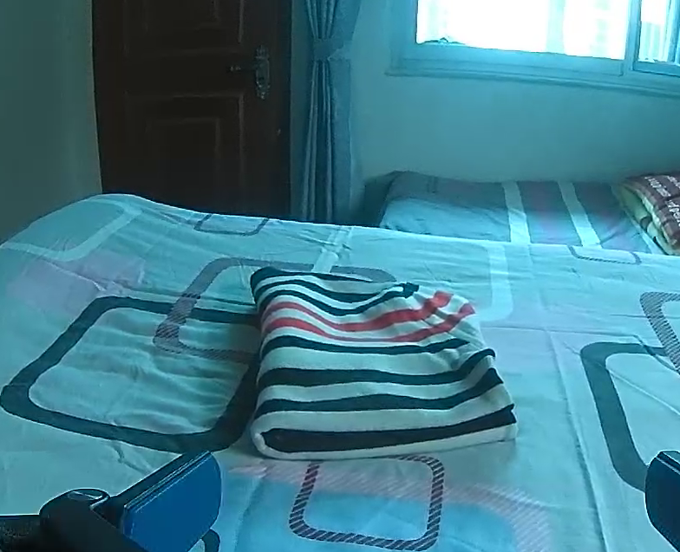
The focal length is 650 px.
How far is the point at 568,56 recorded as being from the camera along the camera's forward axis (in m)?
2.11

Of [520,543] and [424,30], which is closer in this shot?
[520,543]

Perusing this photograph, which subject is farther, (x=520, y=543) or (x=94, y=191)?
(x=94, y=191)

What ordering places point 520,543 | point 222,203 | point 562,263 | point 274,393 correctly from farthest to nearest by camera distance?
point 222,203
point 562,263
point 274,393
point 520,543

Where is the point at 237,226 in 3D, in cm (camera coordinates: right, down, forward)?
(-15.6, -7.5, 96.7)

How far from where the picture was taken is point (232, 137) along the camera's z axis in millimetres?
2390

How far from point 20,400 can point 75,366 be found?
0.253ft

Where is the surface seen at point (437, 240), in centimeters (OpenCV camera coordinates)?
(14.0, -5.2, 92.2)

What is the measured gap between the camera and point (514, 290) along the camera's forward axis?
781mm

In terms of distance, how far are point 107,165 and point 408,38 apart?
51.35 inches

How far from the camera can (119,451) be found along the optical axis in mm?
504

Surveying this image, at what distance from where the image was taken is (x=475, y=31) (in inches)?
87.43

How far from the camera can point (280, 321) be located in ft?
1.96

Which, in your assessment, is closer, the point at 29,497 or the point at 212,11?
the point at 29,497

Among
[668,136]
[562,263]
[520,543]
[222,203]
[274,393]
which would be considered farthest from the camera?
[222,203]

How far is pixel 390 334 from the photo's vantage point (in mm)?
618

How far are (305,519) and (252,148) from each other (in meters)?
2.08

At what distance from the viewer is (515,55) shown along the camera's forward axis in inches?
83.94

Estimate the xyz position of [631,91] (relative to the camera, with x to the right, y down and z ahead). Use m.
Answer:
(1.032, -0.680, 2.087)

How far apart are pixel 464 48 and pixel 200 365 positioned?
6.096ft

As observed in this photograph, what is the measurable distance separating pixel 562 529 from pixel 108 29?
247.0 cm

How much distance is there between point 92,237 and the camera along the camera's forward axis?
2.884 ft

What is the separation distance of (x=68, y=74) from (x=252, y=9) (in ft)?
2.48
